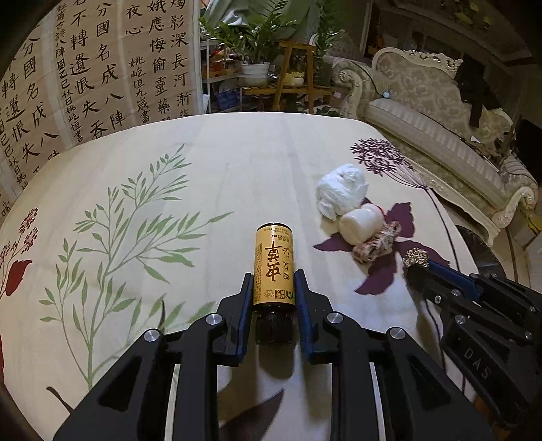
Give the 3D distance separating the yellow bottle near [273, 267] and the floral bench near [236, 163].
6 inches
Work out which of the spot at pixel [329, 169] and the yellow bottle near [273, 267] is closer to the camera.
It looks like the yellow bottle near [273, 267] is nearer.
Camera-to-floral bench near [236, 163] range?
Approximately 9 inches.
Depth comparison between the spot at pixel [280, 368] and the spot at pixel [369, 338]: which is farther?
My answer is the spot at pixel [280, 368].
